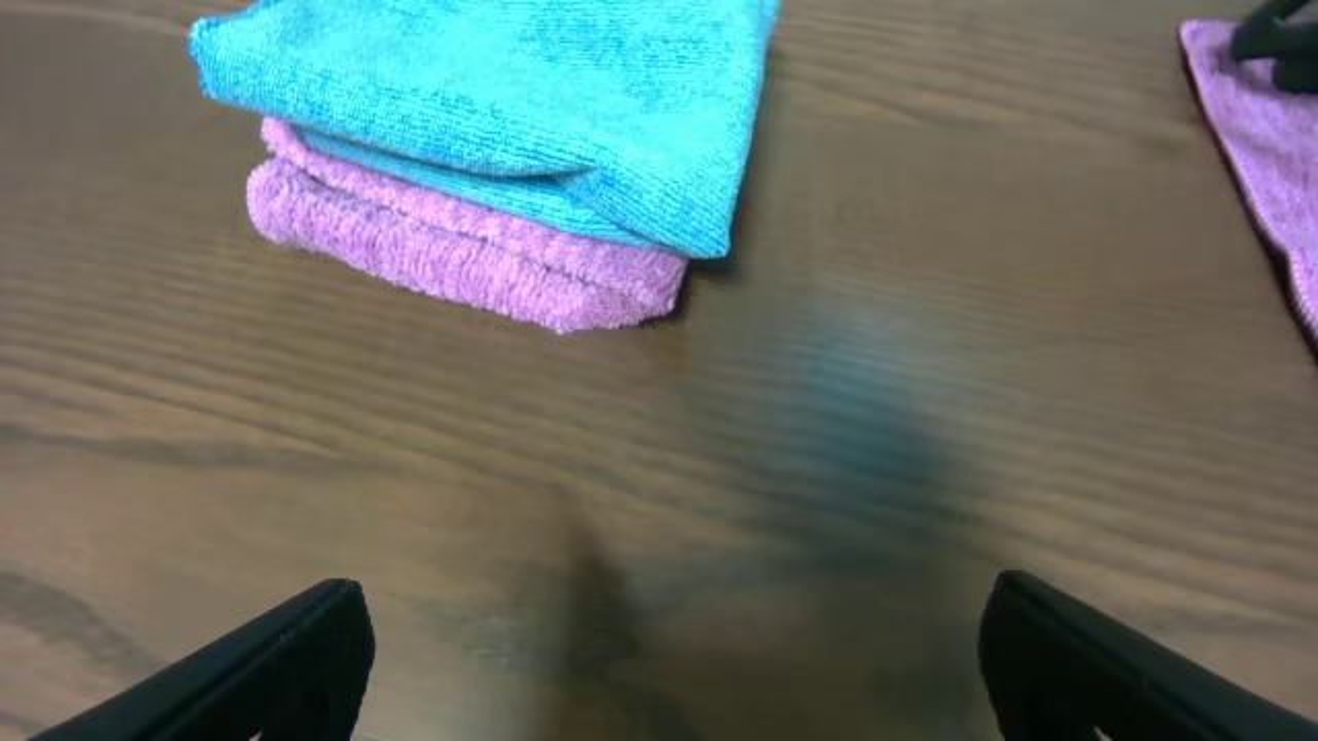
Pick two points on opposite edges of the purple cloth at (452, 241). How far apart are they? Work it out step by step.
Actual size ≈ 14.6 cm
Edge pixels: (252, 173), (663, 313)
Size in the image = sqrt((663 - 252)^2 + (313 - 173)^2) = 434 px
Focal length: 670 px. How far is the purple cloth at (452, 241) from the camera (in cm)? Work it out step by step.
Distance = focal length * actual size / size in the image = 670 * 14.6 / 434 = 22.5 cm
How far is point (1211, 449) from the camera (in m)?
0.199
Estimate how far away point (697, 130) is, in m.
0.194
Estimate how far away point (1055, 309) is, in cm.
22.5
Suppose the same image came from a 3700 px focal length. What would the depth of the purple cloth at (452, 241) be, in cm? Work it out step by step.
Distance = focal length * actual size / size in the image = 3700 * 14.6 / 434 = 124.5 cm
